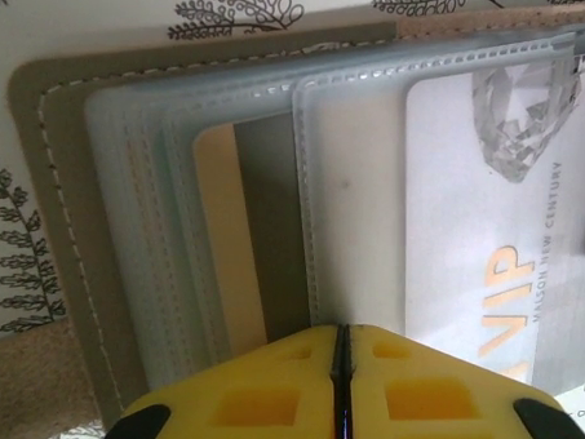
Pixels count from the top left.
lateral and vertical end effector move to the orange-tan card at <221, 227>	18 mm to the left, 29 mm up
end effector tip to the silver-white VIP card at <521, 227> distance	42 mm
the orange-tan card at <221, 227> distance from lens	77 mm
